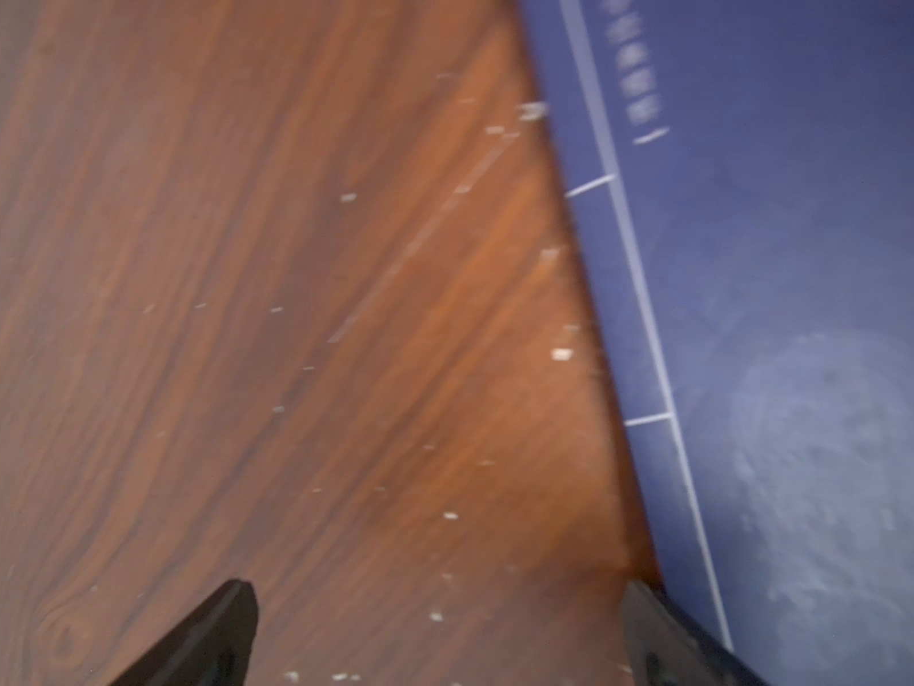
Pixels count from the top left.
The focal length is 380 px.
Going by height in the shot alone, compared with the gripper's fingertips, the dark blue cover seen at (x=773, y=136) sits higher.
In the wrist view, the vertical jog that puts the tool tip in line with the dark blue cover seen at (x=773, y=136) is 9.1 cm up.
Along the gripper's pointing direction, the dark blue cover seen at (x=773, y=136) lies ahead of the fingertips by 2.5 cm.
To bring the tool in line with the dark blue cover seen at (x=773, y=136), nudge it right.
